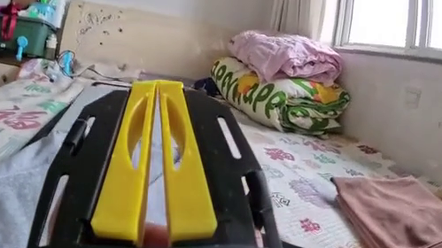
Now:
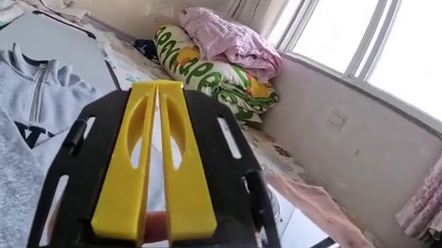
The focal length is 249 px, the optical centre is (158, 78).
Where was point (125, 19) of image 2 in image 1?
[180, 65]
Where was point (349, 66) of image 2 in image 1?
[407, 38]
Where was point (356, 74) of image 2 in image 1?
[416, 43]
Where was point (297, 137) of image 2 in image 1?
[378, 130]
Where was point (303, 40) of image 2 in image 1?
[354, 28]
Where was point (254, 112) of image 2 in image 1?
[329, 118]
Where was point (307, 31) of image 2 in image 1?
[355, 17]
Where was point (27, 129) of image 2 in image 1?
hidden
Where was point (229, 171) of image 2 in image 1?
on the gripper
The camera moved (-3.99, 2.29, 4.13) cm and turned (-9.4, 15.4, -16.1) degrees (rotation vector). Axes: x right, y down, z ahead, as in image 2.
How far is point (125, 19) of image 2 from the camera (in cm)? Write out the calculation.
Match in image 1: (180, 65)
Lens distortion: small
With the camera's turn undone = (180, 65) rotated by (9.4, -15.4, 16.1) degrees = (122, 21)
Shift in x = 122 - 125 = -3 px, too small to triangulate
Depth by eye ~ 266.9 cm
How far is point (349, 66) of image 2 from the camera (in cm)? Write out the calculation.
Match in image 1: (407, 38)
Lens distortion: too large to triangulate
Depth by eye ~ 161.9 cm
